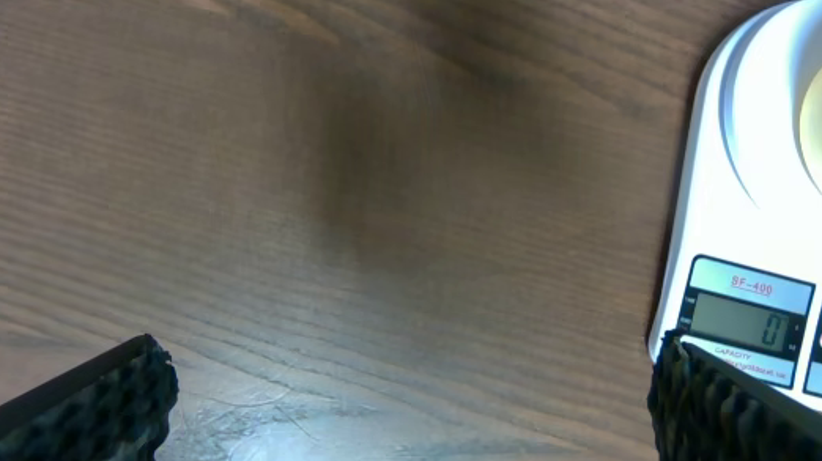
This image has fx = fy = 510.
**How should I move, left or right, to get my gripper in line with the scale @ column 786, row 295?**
Right, judging by the image.

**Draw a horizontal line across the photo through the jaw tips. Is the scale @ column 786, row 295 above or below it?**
In the photo, the scale @ column 786, row 295 is above the jaw tips.

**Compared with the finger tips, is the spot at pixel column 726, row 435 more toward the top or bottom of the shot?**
The spot at pixel column 726, row 435 is closer to the bottom edge than the finger tips.

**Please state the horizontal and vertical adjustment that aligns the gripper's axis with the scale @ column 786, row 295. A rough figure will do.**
Shift 190 mm right and 89 mm down.

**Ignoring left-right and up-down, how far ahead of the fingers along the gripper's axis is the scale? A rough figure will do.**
139 mm forward.

